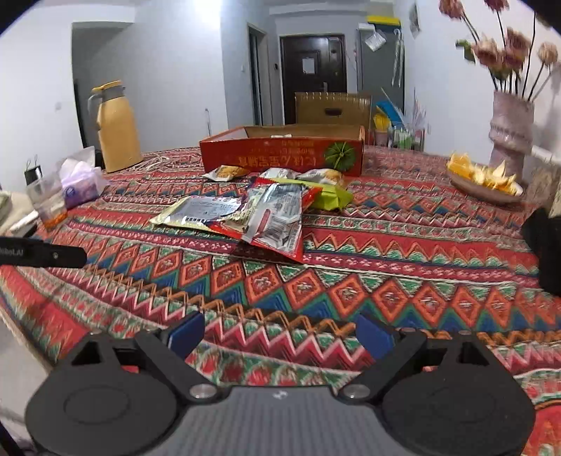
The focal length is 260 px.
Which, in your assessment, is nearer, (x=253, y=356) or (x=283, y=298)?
(x=253, y=356)

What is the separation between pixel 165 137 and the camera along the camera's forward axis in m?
2.96

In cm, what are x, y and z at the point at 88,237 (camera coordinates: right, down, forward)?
(-30.1, -2.4, 32.4)

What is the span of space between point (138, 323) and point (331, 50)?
16.659 ft

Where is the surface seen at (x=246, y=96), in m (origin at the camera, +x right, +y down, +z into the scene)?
(-0.480, -2.114, 3.060)

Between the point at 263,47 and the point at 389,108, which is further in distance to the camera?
the point at 263,47

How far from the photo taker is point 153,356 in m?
0.07

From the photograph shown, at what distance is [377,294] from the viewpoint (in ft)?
0.67

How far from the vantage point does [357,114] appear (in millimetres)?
1146

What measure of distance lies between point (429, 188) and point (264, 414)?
466mm

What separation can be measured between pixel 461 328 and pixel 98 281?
1.148ft

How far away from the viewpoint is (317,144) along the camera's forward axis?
434 mm

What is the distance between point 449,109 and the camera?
1116 millimetres

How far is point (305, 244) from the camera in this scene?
27.1 centimetres

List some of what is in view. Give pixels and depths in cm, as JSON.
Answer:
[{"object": "tissue pack", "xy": [79, 182], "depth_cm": 44.8}, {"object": "silver-and-yellow flat packet", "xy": [200, 212], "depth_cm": 33.0}, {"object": "yellow thermos", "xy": [116, 130], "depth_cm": 64.5}, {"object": "patterned tablecloth", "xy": [351, 281], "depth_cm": 22.0}, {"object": "green packet", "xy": [330, 196], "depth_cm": 32.7}, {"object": "red cardboard box", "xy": [281, 156], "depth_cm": 46.6}]

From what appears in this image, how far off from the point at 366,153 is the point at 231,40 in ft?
9.78

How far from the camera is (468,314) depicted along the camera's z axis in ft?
0.56

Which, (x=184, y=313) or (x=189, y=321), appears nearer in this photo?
(x=189, y=321)
